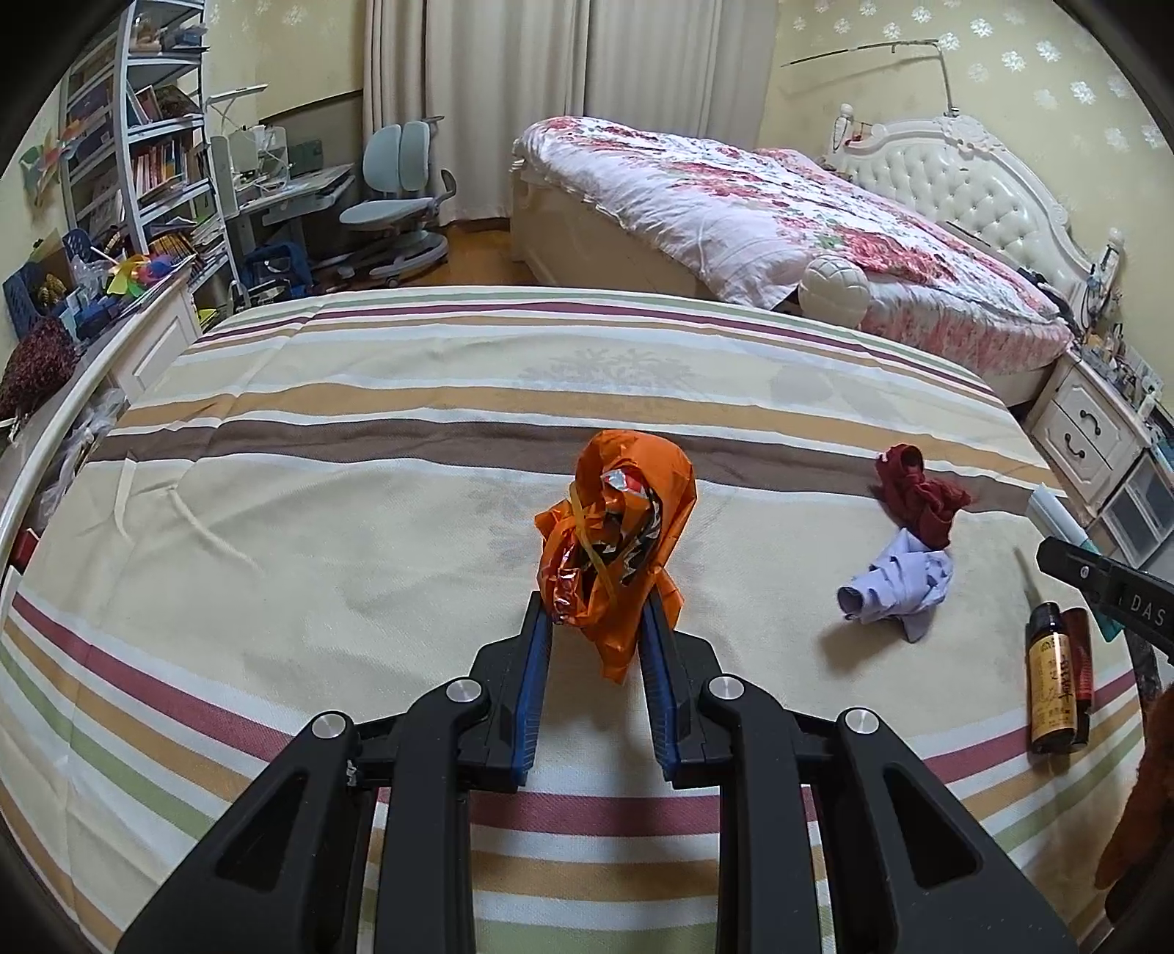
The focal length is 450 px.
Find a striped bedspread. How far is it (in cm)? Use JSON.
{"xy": [367, 441], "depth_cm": 19.3}
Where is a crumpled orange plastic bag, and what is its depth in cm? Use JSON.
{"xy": [624, 543], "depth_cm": 9.8}
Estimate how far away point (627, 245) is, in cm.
80.2
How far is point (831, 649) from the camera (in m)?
0.136
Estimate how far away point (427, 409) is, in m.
0.210
